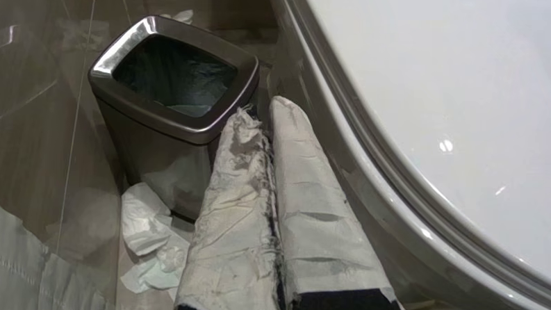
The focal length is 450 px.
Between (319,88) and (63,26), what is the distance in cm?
33.2

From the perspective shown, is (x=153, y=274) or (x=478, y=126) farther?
(x=153, y=274)

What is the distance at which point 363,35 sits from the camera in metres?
0.45

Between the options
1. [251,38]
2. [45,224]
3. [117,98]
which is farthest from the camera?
[251,38]

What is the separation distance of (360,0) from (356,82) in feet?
0.37

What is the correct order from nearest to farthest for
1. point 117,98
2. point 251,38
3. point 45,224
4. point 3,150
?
point 3,150 → point 45,224 → point 117,98 → point 251,38

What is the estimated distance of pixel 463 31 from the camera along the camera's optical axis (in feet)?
1.52

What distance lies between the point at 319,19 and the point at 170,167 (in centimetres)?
30.8

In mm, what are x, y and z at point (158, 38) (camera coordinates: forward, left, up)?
(668, 179, 178)

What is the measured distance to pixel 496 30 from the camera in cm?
46.7

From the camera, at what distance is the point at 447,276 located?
0.39m

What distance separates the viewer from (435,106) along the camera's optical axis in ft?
1.35

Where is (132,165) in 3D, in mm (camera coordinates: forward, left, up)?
(713, 233, -18)

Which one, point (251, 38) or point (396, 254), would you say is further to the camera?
point (251, 38)

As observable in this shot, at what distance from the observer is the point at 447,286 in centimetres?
40.4

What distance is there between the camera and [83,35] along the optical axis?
63.0cm

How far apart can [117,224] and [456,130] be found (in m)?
0.56

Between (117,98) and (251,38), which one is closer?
(117,98)

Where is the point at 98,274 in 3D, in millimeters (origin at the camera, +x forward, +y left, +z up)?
(596, 243, -165)

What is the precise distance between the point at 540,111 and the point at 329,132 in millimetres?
182

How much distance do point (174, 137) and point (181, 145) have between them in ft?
0.05

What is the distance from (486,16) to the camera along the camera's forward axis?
477 millimetres

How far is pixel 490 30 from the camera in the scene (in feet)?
1.53
